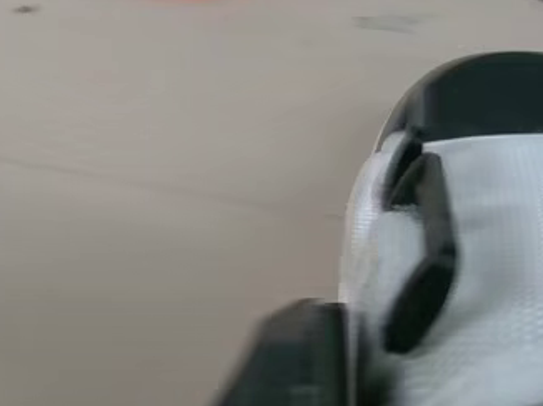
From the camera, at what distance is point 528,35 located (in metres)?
0.296

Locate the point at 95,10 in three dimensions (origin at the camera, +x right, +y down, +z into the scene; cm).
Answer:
(-8.2, -9.0, 32.6)

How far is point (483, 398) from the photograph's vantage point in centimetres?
6.1

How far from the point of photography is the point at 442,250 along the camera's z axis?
2.80 inches

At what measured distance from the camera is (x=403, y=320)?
72 millimetres

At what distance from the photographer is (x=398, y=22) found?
31.2 centimetres

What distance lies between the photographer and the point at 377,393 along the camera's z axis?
0.234 ft

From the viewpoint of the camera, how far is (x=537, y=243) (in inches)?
3.18

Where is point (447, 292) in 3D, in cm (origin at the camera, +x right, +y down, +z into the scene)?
(1.9, 1.0, 7.1)

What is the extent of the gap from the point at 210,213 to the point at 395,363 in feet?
0.391

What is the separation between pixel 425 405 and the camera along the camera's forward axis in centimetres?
6.5

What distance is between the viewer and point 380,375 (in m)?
0.072

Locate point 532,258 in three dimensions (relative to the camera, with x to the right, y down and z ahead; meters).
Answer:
(0.032, 0.007, 0.078)

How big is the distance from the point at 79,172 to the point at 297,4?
6.74 inches
